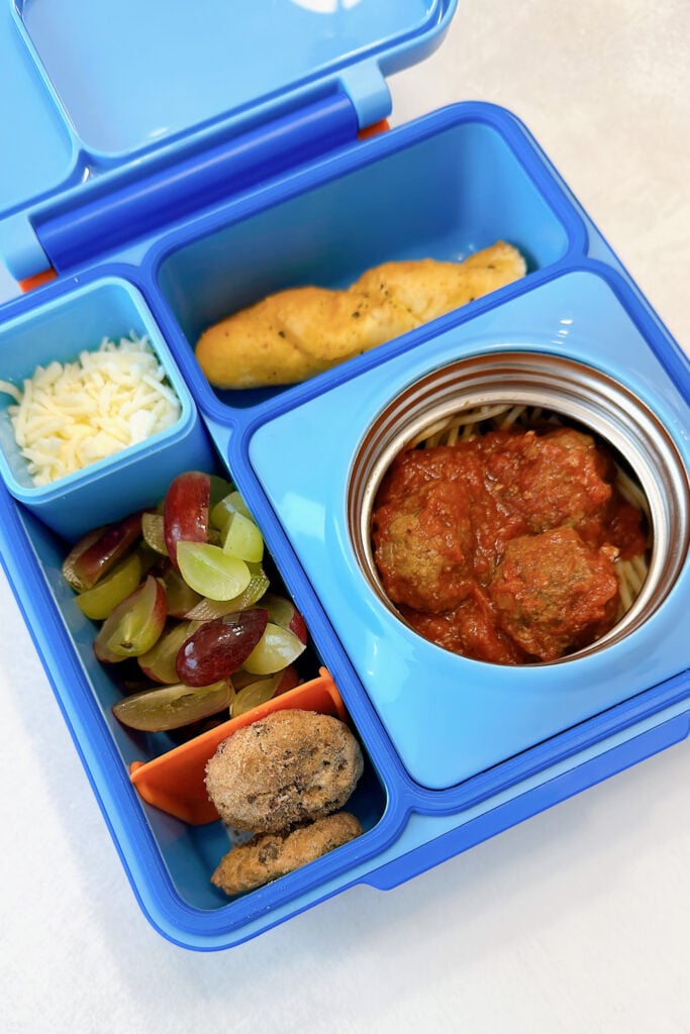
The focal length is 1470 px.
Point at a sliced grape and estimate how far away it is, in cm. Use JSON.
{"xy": [172, 706], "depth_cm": 39.5}
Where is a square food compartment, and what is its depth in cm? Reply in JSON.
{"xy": [368, 226], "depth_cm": 45.9}
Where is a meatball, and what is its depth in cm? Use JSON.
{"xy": [555, 593], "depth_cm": 38.2}
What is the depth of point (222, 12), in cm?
43.2
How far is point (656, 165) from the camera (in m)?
0.485
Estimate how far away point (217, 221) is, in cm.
43.0
